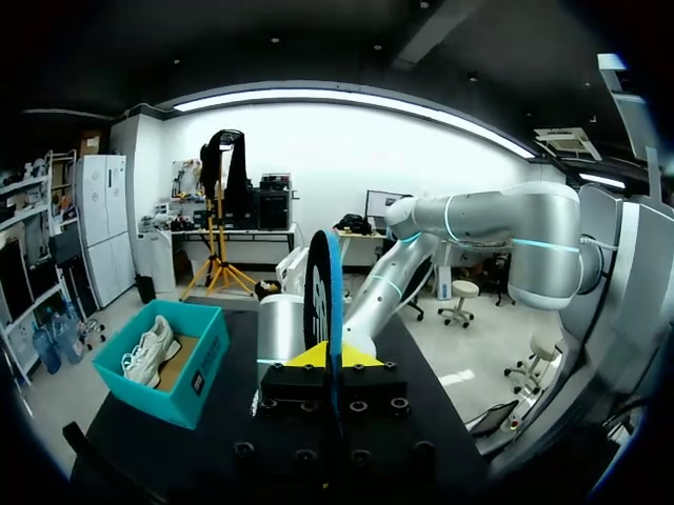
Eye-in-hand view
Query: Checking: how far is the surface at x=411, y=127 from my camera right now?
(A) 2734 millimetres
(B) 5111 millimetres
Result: A
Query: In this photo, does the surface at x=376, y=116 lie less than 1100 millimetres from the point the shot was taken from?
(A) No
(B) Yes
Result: A
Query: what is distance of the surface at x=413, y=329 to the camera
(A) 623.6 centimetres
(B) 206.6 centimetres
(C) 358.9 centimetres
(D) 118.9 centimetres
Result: B
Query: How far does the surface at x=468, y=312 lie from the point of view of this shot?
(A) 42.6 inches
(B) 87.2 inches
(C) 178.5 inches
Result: B
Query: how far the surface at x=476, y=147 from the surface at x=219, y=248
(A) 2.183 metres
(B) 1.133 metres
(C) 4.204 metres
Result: C
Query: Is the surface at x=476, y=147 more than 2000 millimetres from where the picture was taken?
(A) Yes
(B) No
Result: A
